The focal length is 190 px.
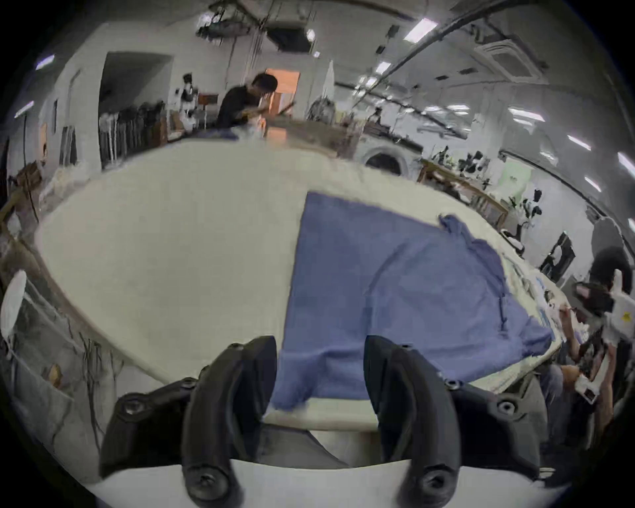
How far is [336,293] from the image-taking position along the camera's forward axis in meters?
0.252

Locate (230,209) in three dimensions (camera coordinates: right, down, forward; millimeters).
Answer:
(-173, -89, 342)

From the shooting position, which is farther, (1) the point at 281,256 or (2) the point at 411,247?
(2) the point at 411,247

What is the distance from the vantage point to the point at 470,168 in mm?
3134

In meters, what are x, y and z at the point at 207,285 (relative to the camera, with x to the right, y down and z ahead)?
(-0.142, 0.040, 0.213)

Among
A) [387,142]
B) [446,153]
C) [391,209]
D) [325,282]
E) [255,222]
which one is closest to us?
[325,282]

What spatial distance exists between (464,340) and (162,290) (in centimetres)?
44.6

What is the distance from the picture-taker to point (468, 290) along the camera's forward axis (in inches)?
12.80

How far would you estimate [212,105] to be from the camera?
140.66 inches

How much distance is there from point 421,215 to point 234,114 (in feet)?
5.645

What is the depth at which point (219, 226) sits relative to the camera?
300 mm

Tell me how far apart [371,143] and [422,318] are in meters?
1.581

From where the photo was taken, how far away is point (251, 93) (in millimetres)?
1236

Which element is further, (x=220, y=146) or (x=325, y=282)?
(x=220, y=146)

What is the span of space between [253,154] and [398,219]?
595mm

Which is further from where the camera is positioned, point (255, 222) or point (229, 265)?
point (255, 222)

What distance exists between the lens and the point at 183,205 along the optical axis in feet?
1.051

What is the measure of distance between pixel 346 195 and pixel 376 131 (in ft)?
4.134

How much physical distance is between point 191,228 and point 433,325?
1.391 ft

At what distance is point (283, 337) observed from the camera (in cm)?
19.1

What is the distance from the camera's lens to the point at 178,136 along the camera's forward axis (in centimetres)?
233.3

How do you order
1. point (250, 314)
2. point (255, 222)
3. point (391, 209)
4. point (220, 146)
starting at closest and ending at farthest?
point (250, 314) → point (255, 222) → point (391, 209) → point (220, 146)

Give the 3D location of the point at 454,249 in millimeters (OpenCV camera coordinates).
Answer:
(385, -14, 443)
